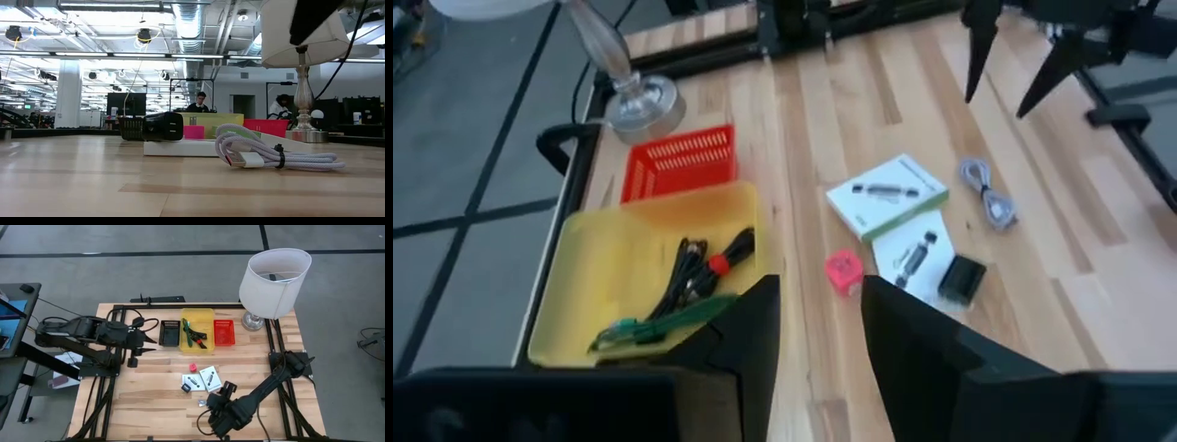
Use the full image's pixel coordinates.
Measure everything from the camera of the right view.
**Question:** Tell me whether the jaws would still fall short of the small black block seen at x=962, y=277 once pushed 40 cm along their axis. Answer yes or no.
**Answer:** no

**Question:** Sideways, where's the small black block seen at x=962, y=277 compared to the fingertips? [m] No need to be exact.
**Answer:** right 0.15 m

